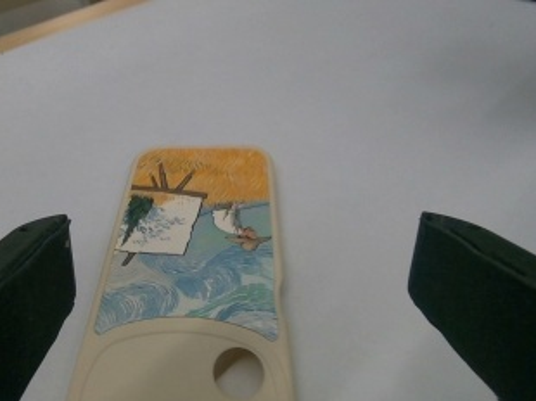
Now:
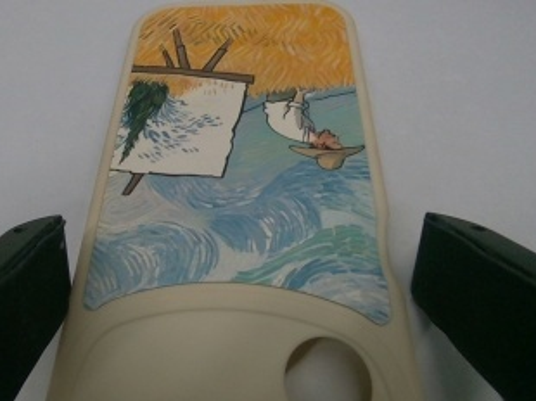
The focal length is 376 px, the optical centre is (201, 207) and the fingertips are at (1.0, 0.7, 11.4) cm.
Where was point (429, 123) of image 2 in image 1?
[319, 223]
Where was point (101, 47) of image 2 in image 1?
[111, 171]
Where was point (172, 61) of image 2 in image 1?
[156, 183]
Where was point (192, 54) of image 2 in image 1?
[170, 179]
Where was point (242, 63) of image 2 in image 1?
[201, 185]
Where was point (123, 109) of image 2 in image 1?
[124, 213]
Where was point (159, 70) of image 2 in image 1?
[148, 188]
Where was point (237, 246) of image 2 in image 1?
[190, 295]
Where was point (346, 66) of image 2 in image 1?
[264, 188]
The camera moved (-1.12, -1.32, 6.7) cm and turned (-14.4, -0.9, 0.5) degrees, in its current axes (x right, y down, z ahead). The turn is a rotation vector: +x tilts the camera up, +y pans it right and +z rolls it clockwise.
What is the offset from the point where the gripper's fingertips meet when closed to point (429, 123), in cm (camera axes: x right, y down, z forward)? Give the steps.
In image 1: (319, 223)
Lens distortion: small
Corrected for the turn = (319, 223) rotated by (14.4, 0.9, -0.5) degrees = (328, 126)
Disparity in x = 328 − 429 = -101 px
Pixels from centre = 328 − 201 = 127 px
Depth = (focal length × move right − pixels from centre × move ahead) / disparity = (376 × (-1.12) − 127 × 6.7) / (-101) = (-421.12 − 850.9) / (-101) = -1272.02 / (-101) = 12.6 cm
Right of the camera = (x − centre x) × depth / focal length = (429 − 201) × 12.6 / 376 = 7.6 cm
Down from the camera = (y − centre y) × depth / focal length = (123 − 207) × 12.6 / 376 = -2.8 cm
From the fingertips = (right, down, depth) − fingertips = (7.6, -2.8, 12.6) − (1.0, 0.7, 11.4) = (6.6, -3.5, 1.2) cm
Would the fingertips close on that exact spot? no
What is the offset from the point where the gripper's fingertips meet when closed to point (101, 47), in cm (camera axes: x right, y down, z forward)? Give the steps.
In image 1: (111, 171)
Lens distortion: small
Corrected for the turn = (111, 171) rotated by (14.4, 0.9, -0.5) degrees = (111, 72)
Disparity in y = 72 − 47 = 25 px
Pixels from centre = 72 − 207 = -135 px
Depth = (focal length × move down − pixels from centre × move ahead) / disparity = (376 × (-1.32) − (-135) × 6.7) / 25 = (-496.32 − (-904.5)) / 25 = 408.18 / 25 = 16.3 cm
Right of the camera = (x − centre x) × depth / focal length = (101 − 201) × 16.3 / 376 = -4.3 cm
Down from the camera = (y − centre y) × depth / focal length = (47 − 207) × 16.3 / 376 = -6.9 cm
From the fingertips = (right, down, depth) − fingertips = (-4.3, -6.9, 16.3) − (1.0, 0.7, 11.4) = (-5.3, -7.6, 4.9) cm
Would the fingertips close on that exact spot? no
